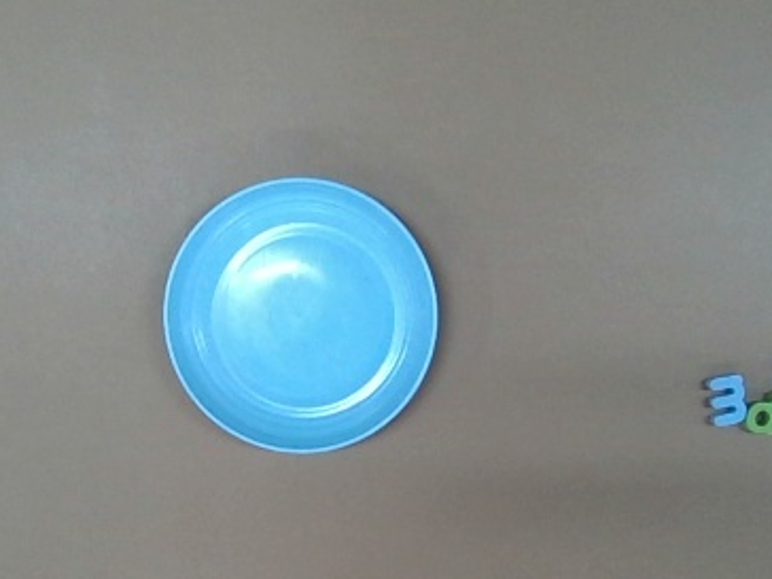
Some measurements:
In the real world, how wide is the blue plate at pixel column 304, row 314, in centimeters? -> 20.3 cm
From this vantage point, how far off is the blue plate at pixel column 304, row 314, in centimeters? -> 61.3 cm
